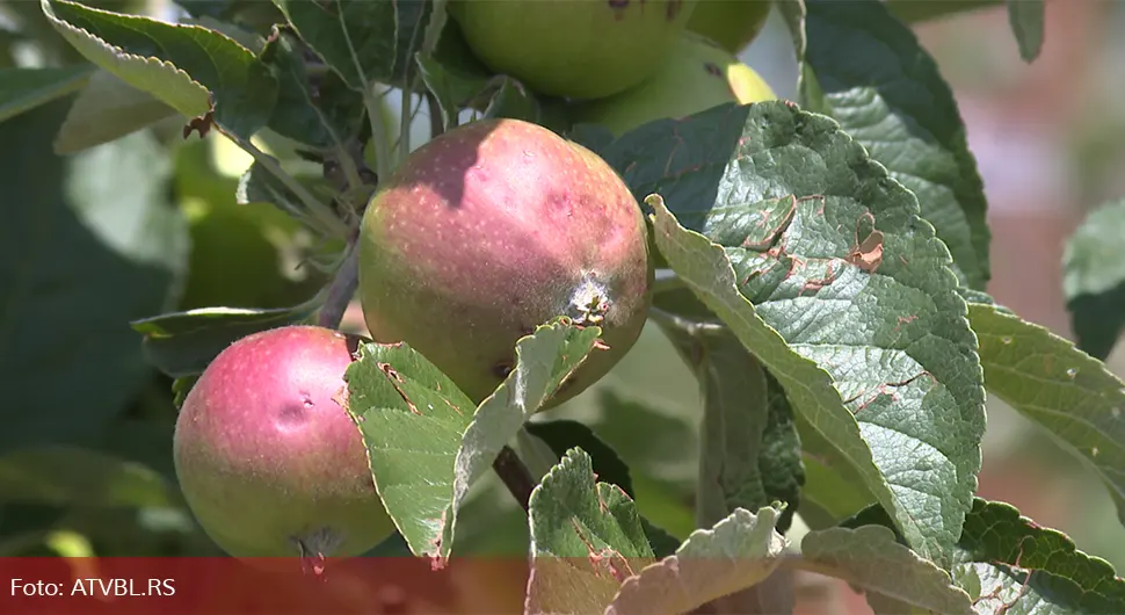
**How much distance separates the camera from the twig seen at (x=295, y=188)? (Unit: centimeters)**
39.4

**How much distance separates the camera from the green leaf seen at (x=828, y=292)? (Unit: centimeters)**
36.2

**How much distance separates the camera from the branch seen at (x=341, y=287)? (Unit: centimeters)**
38.3

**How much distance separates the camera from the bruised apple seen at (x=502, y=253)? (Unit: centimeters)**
34.1

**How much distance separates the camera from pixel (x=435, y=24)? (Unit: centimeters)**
38.8

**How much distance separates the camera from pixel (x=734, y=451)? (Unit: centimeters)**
41.4

